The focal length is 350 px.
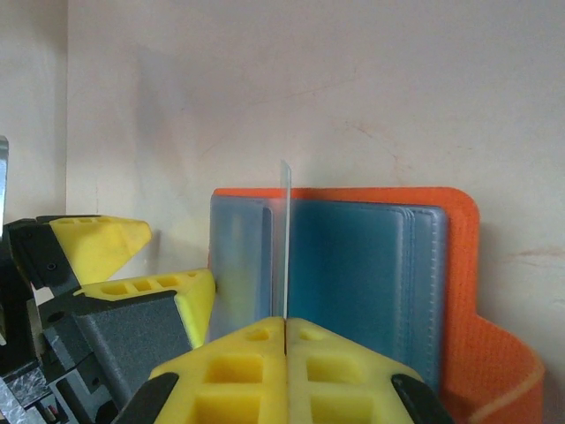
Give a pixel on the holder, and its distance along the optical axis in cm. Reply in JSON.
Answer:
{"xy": [459, 256], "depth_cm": 9.2}

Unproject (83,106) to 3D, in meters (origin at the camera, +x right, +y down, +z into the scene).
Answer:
(-0.264, -0.141, 0.460)

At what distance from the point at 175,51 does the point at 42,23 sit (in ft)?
1.585

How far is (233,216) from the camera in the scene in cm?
16.7

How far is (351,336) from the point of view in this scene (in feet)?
0.374

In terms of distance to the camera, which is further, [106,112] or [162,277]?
[106,112]

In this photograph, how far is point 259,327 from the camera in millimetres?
84

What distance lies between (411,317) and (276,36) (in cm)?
13.0

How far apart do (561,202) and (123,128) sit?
0.338 meters

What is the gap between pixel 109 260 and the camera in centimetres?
24.3

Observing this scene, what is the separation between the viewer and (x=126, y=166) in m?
0.322

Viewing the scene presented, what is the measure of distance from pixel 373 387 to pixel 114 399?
0.124 m

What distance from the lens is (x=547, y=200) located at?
3.21 inches

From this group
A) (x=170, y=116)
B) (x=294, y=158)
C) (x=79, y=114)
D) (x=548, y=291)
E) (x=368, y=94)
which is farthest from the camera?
(x=79, y=114)

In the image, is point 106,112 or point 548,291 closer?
point 548,291

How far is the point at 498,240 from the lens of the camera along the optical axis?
90mm

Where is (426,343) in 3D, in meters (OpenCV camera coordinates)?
(0.040, 0.036, 0.095)

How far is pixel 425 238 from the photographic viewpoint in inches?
3.74
